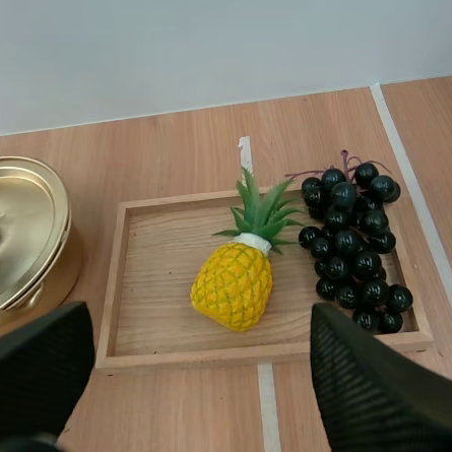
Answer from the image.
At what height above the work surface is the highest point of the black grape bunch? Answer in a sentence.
Measured up from the work surface, the highest point of the black grape bunch is at 7.0 centimetres.
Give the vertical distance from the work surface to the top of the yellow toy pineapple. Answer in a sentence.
Measured up from the work surface, the highest point of the yellow toy pineapple is at 6.7 centimetres.
